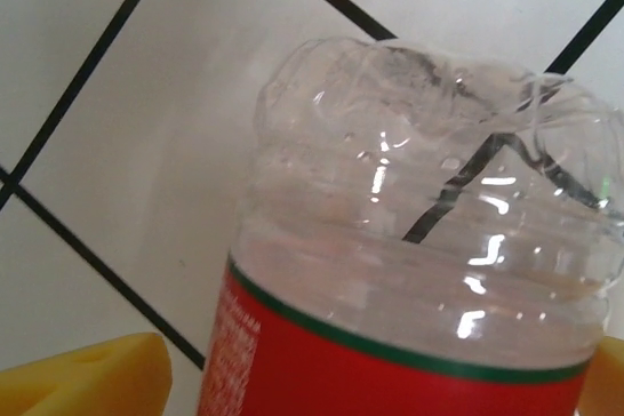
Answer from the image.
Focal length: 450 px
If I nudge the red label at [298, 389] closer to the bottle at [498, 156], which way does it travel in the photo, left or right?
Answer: right
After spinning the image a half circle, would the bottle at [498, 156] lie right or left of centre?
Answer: left
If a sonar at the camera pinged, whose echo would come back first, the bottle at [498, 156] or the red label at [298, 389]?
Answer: the red label
